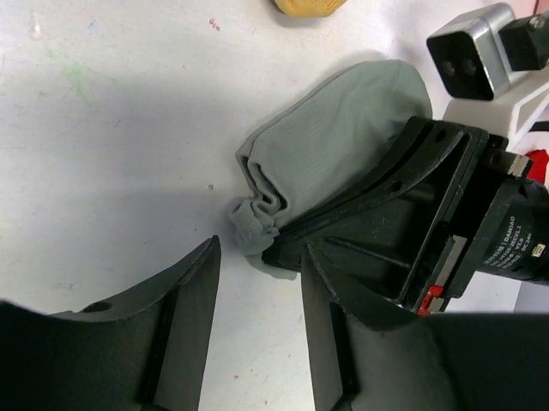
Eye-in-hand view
Prompt: Which sits closer to the camera, the spot at pixel x=515, y=184 or the grey sock at x=344, y=137, in this frame?
Response: The spot at pixel x=515, y=184

Prompt: Which sits closer to the camera, the spot at pixel x=477, y=133 or the spot at pixel x=493, y=261, in this frame?
Response: The spot at pixel x=477, y=133

Prompt: Which sits closer to the camera, the spot at pixel x=175, y=258 or the spot at pixel x=154, y=93, in this frame?
Response: The spot at pixel x=154, y=93

Prompt: Distance from camera to the spot at pixel x=227, y=257: does it exceed 24 centimetres? (yes/no)
Response: No

Prompt: distance from camera to the spot at pixel x=394, y=243? No need to be exact. Spell it out.
Response: Nineteen centimetres

Prompt: The spot at pixel x=227, y=257 and the grey sock at x=344, y=137: distance? No need to be exact. Spell it out.
Response: Ten centimetres

